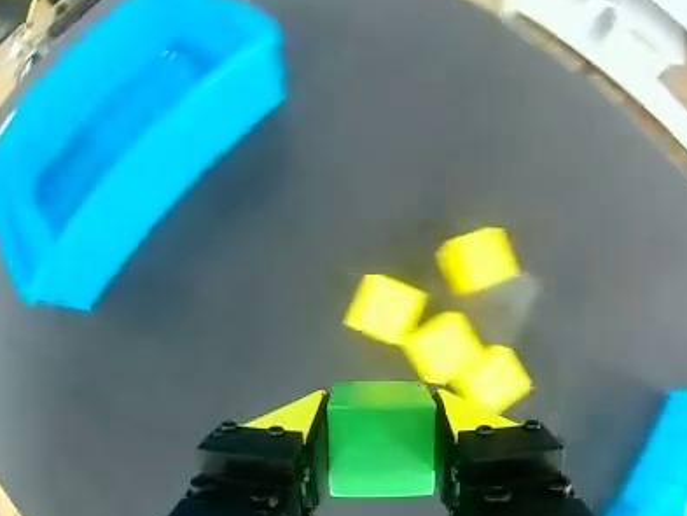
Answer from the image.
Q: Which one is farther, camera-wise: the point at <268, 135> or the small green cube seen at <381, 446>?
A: Probably the point at <268, 135>.
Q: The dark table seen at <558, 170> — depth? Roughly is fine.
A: It's about 24 centimeters away.
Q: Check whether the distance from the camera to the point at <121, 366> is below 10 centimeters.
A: no
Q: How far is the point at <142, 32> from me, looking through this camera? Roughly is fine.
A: About 25 centimeters.
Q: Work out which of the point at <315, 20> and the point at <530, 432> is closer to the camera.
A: The point at <530, 432> is closer.
